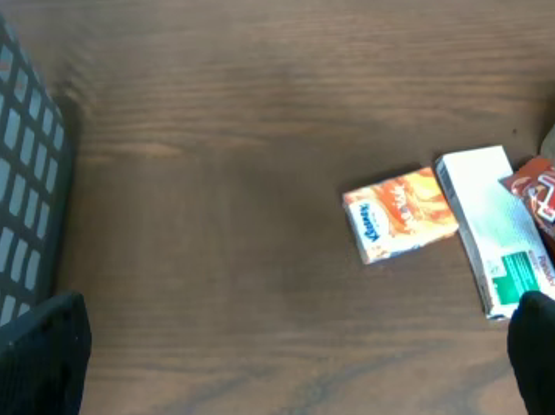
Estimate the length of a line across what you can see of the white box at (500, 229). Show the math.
True size ~ 5.1 cm
Edges: (464, 242), (530, 219)
Size in the image = sqrt((530 - 464)**2 + (242 - 219)**2) = 70 px
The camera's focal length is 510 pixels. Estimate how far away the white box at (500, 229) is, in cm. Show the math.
Depth = focal length * true size / size in the image = 510 * 5.1 / 70 = 37.2 cm
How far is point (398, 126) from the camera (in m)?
0.443
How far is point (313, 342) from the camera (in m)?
0.362
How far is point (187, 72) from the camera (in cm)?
48.7
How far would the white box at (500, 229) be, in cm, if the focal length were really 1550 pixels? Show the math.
Depth = focal length * true size / size in the image = 1550 * 5.1 / 70 = 112.9 cm
